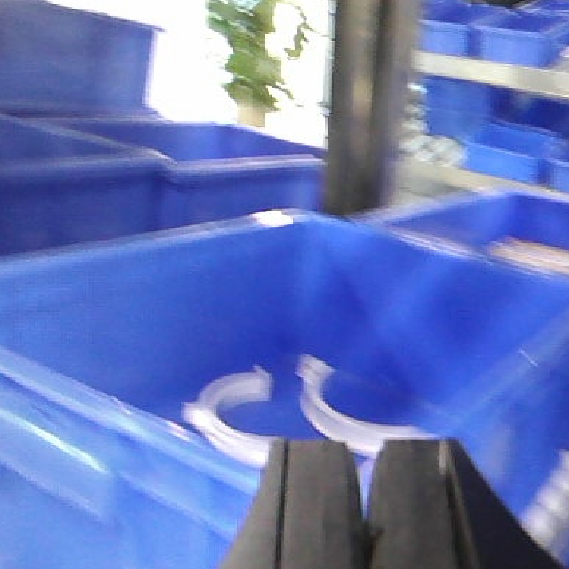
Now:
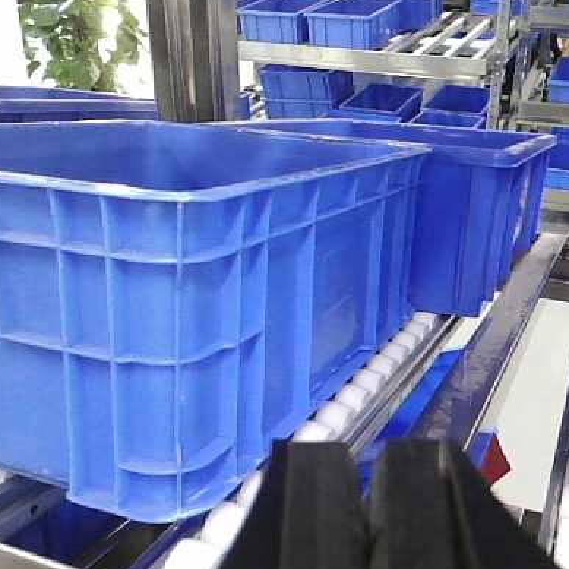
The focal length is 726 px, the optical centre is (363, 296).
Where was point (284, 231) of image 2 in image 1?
hidden
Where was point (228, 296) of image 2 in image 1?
out of view
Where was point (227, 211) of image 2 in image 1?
hidden
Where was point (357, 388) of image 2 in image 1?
out of view
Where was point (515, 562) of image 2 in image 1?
on the gripper
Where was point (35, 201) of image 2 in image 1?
[183, 465]
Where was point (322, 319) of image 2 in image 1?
hidden
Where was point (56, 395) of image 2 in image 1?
out of view
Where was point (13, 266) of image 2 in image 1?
[153, 514]
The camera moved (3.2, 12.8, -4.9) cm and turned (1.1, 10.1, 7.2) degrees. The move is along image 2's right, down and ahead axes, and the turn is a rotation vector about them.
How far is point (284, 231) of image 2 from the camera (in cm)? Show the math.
In image 1: hidden, so can't triangulate
Estimated depth ~ 39.6 cm
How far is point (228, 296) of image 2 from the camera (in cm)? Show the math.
In image 1: out of view, so can't triangulate
Estimated depth ~ 35.6 cm
